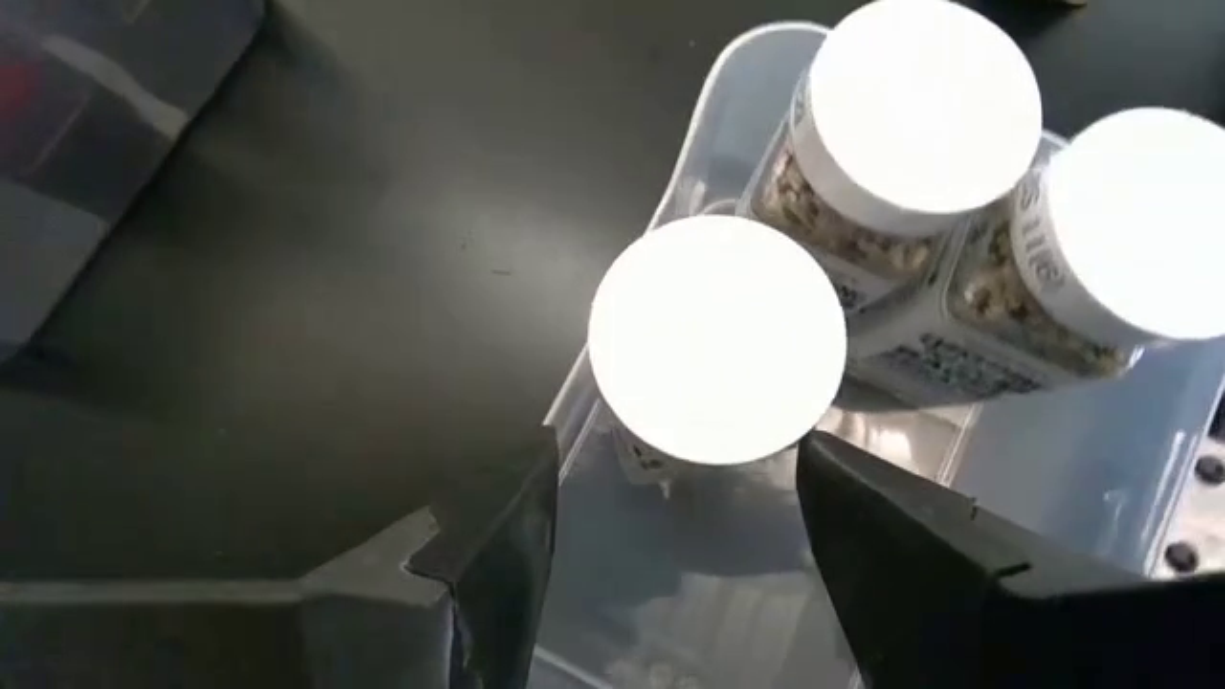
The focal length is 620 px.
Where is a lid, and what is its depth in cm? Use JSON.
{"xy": [716, 328], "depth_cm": 10.7}
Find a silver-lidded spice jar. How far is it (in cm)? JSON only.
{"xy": [1082, 270], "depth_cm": 11.2}
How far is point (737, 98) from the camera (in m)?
0.171
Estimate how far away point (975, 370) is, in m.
0.161
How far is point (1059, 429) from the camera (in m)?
0.217
